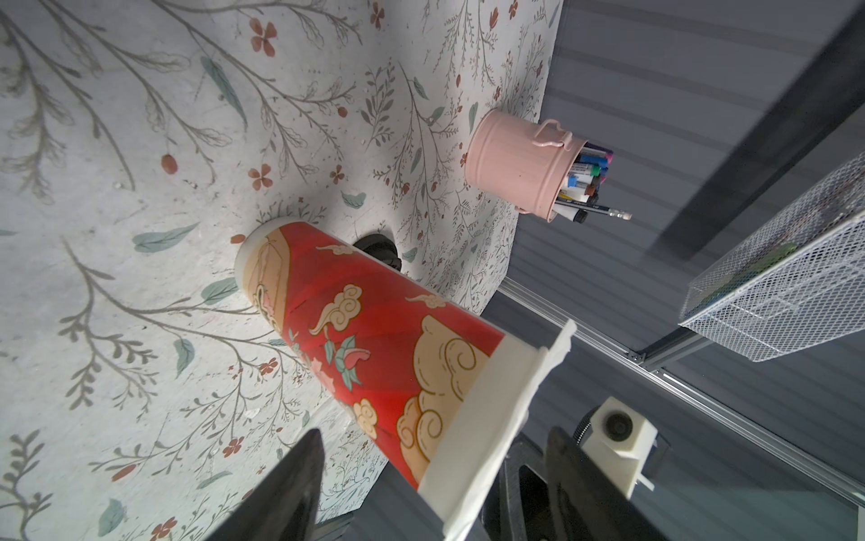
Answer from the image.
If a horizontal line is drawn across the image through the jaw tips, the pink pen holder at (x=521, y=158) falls above it.
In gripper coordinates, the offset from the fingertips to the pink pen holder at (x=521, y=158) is 10 centimeters right, 4 centimeters up and 29 centimeters forward.
